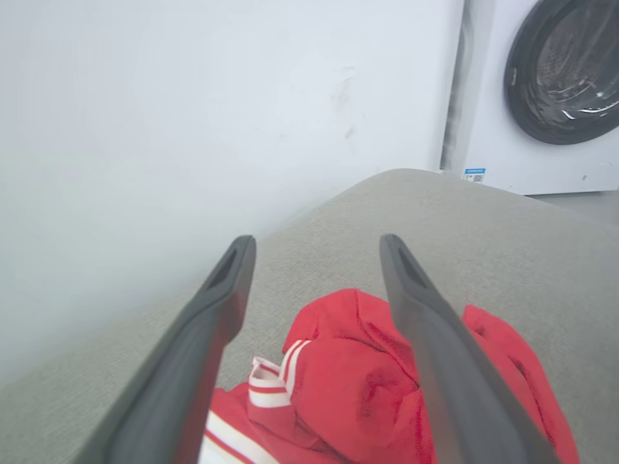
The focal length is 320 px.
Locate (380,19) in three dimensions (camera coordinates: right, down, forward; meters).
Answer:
(0.155, -0.470, 0.667)

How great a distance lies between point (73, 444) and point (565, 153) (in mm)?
1336

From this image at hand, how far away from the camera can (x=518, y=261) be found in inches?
14.41

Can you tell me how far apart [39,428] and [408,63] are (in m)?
0.926

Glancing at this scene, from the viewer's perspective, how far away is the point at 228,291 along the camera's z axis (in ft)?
0.269

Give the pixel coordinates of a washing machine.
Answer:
[563, 96]

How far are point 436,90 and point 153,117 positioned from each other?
804mm

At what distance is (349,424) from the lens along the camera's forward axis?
0.181 meters

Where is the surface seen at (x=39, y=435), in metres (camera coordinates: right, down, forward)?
(-0.203, 0.153, 0.241)

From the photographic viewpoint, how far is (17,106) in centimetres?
36.8

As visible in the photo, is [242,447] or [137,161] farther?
[137,161]

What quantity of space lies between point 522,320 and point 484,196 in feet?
0.871

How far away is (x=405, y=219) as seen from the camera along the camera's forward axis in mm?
453

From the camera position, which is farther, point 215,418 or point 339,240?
point 339,240

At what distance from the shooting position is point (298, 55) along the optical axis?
1.886 ft

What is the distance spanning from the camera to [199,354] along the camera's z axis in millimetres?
69

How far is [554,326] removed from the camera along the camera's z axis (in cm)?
28.9

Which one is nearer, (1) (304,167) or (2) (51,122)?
(2) (51,122)
